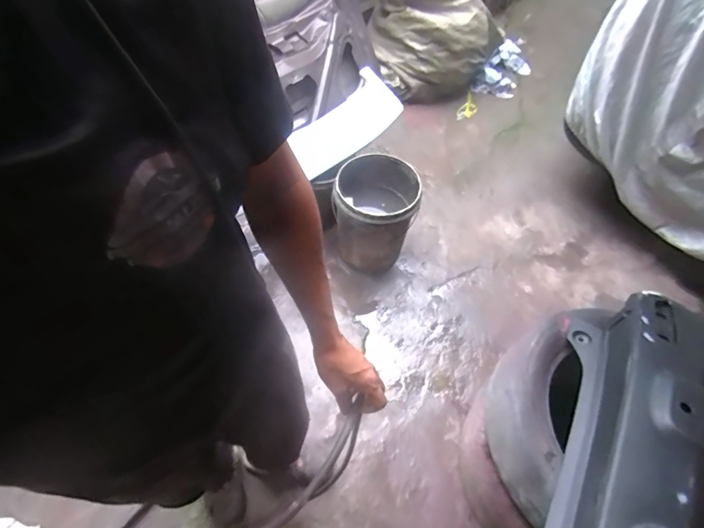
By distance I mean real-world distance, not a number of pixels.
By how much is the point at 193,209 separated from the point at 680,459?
2.454 feet

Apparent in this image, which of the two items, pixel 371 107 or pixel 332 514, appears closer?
pixel 332 514

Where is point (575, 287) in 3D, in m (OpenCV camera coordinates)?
(0.892, 0.093, 1.602)

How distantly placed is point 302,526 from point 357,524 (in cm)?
15.6

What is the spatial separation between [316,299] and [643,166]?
149.8cm

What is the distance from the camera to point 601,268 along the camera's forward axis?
1665mm

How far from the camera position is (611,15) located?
1.428 m

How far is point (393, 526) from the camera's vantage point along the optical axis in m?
1.108

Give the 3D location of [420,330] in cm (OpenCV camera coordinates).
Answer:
(24.8, 24.3, 146.6)

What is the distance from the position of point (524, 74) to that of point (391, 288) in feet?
5.782

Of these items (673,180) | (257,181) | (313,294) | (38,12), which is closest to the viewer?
(38,12)

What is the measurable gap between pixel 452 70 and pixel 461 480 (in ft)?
5.959

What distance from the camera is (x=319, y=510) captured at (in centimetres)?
111.4

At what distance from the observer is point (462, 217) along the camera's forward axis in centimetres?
171.6

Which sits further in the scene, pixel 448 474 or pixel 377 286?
pixel 377 286

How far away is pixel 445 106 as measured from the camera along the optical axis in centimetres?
203.6

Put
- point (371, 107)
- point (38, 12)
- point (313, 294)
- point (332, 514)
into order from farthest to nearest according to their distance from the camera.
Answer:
1. point (371, 107)
2. point (332, 514)
3. point (313, 294)
4. point (38, 12)

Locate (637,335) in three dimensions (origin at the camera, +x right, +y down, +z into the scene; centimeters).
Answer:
(54.8, 13.7, 77.2)

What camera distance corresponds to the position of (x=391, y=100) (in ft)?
5.610

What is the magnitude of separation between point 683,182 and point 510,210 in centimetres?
62.3

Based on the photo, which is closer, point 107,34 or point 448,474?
point 107,34

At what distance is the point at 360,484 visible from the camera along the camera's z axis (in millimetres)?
1125

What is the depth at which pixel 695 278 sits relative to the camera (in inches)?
60.17
